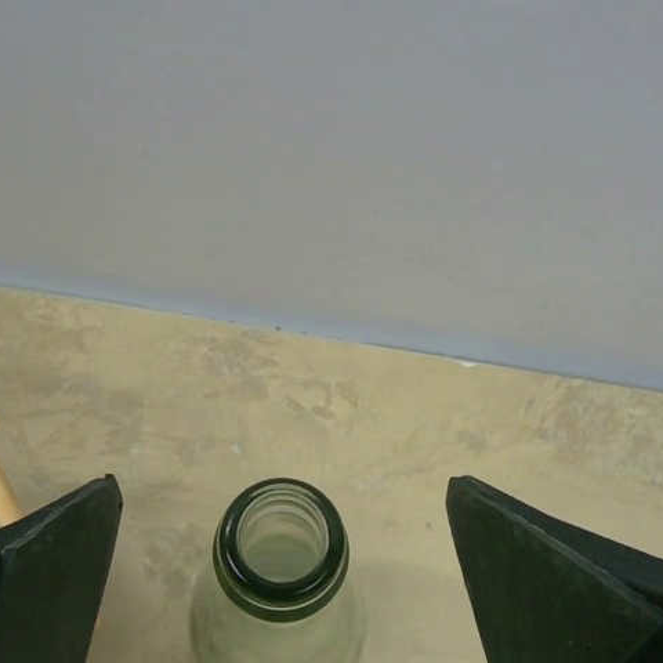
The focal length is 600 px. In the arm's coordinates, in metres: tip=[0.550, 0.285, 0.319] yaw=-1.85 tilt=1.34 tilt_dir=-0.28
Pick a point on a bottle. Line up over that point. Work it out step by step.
Bottle: at (275, 594)
Going straight down, the gripper lands at: (282, 486)
Gap right in the image ≈ -0.002 m
Gap up in the image ≈ -0.026 m
Image right, in the arm's axes = (cos(yaw), sin(yaw)) = (cos(-1.85), sin(-1.85)) = (-0.276, -0.961)
Image up, in the arm's axes = (-sin(yaw), cos(yaw)) = (0.961, -0.276)
Move = gap right × image right + gap up × image up = -0.002 × (-0.276, -0.961) + (-0.026) × (0.961, -0.276) = (-0.024, 0.009) m
Target = tip + move = (0.550, 0.285) + (-0.024, 0.009) = (0.526, 0.294) m
Distance to move = √((-0.024)² + 0.009²) = 0.026 m
Already lined up (within 0.02 m)? 0.026 ≥ 0.02, so no
